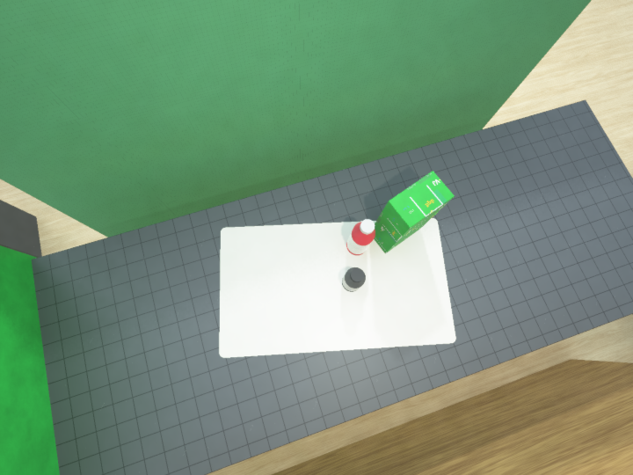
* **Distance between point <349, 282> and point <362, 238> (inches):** 4.2
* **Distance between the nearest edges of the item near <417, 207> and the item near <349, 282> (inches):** 3.6
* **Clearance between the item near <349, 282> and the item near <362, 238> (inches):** 1.8
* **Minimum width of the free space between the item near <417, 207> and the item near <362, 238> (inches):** 0.8
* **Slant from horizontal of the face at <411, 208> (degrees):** 0
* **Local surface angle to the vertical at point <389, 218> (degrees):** 0
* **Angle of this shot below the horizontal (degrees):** 74
